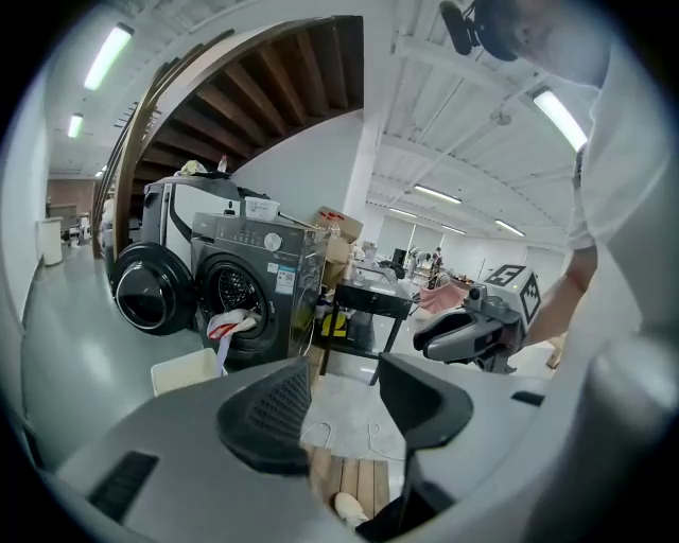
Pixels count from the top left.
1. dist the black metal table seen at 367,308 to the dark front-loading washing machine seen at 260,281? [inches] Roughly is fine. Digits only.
27
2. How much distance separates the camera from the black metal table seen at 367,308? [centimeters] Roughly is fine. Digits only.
101
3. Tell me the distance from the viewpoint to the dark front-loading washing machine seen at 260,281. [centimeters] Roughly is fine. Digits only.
59
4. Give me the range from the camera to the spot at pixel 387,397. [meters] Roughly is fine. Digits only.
0.08
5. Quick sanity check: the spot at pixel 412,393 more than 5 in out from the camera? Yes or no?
No
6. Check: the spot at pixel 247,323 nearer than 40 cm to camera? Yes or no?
No
